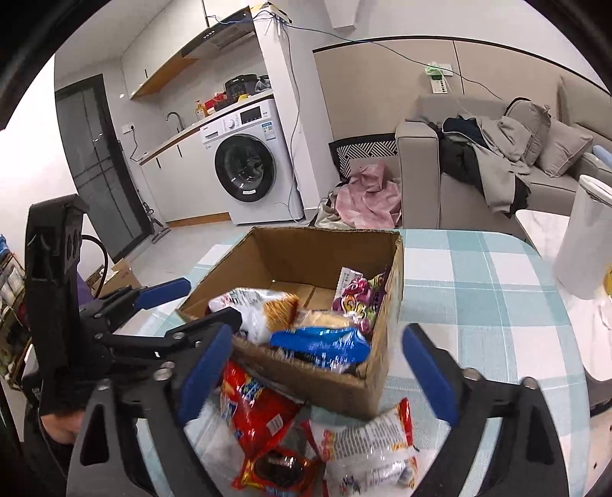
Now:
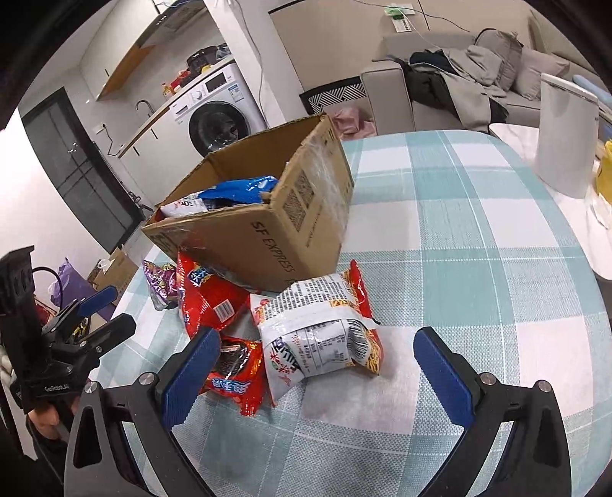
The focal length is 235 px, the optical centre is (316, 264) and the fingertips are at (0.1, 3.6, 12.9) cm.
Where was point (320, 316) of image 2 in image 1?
[384, 460]
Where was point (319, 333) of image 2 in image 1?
[382, 472]
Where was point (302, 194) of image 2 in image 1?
[382, 351]
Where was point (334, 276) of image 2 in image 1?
[391, 416]
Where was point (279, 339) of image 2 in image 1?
[350, 477]
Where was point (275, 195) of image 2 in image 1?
[370, 370]
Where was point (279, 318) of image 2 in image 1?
[350, 460]
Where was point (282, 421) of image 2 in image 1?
out of view
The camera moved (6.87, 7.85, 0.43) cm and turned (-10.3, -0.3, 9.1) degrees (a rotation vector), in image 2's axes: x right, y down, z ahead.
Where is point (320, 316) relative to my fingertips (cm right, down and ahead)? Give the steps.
Match in image 1: (384, 460)
Lens distortion: too large to triangulate
Depth by eye: about 13.9 cm
Right of the camera = (x - centre x) * depth / focal length = (320 - 316) * 13.9 / 235 = 0.2 cm
Down from the camera = (y - centre y) * depth / focal length = (316 - 264) * 13.9 / 235 = 3.1 cm
From the fingertips = (right, down, depth) - fingertips = (0.2, 3.1, 13.9) - (0.1, 3.6, 12.9) = (0.1, -0.5, 1.0) cm
Between the fingers? maybe
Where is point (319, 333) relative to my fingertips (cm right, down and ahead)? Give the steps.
Match in image 1: (382, 472)
Lens distortion: too large to triangulate
Depth by eye: about 13.4 cm
Right of the camera: about 0.2 cm
Down from the camera: about 4.1 cm
From the fingertips = (right, down, depth) - fingertips = (0.2, 4.1, 13.4) - (0.1, 3.6, 12.9) = (0.1, 0.5, 0.5) cm
Between the fingers? yes
